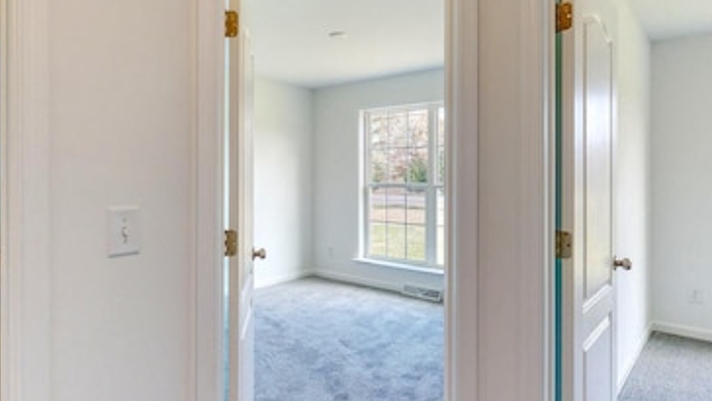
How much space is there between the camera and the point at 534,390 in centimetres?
148

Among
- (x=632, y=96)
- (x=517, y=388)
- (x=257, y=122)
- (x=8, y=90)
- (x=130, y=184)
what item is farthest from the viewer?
(x=257, y=122)

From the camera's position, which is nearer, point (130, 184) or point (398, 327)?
point (130, 184)

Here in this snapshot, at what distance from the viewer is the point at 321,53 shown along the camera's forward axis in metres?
4.15

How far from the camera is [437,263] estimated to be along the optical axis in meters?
5.13

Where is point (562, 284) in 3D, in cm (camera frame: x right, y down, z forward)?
(65, 26, 155)

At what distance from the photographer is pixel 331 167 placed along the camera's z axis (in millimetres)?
5789

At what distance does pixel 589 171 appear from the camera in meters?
1.68

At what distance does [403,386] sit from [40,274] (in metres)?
2.42

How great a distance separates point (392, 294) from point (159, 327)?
4.05 metres

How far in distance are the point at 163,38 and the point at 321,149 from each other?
4606mm

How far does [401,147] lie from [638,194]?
242 centimetres

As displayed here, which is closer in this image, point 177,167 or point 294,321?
point 177,167

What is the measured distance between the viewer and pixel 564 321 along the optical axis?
1542 millimetres

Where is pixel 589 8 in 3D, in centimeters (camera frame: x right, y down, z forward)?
(83, -69, 168)

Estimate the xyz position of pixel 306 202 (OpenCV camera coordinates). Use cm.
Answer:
(-64, 1, 591)

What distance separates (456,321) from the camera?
1.55 metres

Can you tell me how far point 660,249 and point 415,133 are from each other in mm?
2471

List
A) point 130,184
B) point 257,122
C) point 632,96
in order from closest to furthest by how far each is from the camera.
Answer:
point 130,184 → point 632,96 → point 257,122

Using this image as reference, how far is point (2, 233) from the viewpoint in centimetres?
102

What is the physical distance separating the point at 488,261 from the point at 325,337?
2596mm

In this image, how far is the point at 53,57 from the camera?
105 centimetres
